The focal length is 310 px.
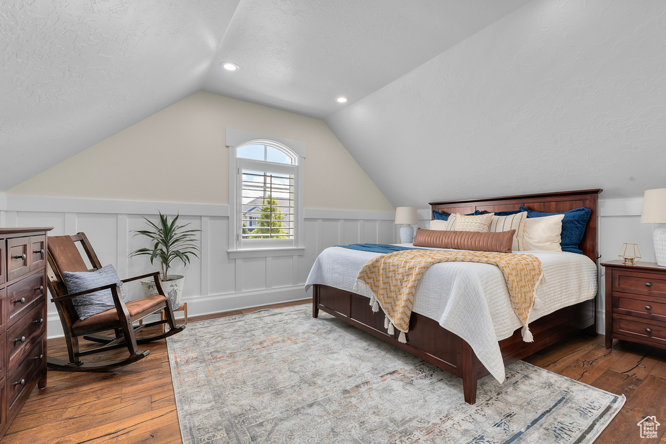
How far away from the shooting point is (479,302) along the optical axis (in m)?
1.66

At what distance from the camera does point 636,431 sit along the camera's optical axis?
1.47m

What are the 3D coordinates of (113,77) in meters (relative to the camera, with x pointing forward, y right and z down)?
(2.06, -1.48, -0.97)

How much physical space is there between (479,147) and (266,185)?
2457 millimetres

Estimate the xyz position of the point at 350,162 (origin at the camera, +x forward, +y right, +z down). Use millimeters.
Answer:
(4574, 267, -894)

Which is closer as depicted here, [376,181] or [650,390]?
[650,390]

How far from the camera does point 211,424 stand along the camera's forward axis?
1536 millimetres

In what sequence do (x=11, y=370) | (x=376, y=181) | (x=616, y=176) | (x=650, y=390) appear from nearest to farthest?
(x=11, y=370)
(x=650, y=390)
(x=616, y=176)
(x=376, y=181)

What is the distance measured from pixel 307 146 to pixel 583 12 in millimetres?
2942

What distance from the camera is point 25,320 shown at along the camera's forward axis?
1.61 meters

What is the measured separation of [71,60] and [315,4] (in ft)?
4.83

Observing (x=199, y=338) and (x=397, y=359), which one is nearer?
(x=397, y=359)

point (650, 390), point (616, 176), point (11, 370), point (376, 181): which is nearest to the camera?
point (11, 370)

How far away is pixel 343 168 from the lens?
4.48 meters

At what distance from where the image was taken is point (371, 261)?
238cm

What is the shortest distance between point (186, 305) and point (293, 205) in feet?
5.61

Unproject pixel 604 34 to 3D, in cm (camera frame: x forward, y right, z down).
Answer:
(195, 173, -119)

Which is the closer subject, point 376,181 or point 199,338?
point 199,338

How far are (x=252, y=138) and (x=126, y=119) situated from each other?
129 cm

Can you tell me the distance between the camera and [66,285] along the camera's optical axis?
2061 millimetres

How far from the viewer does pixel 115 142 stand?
2.98 meters

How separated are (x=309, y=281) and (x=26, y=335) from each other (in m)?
2.05

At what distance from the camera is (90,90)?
203cm
